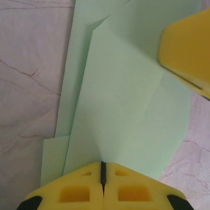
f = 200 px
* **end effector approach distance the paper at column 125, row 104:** 2.1 cm
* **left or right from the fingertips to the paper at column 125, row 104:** Right
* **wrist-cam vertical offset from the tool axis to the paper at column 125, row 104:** Up 2.6 cm
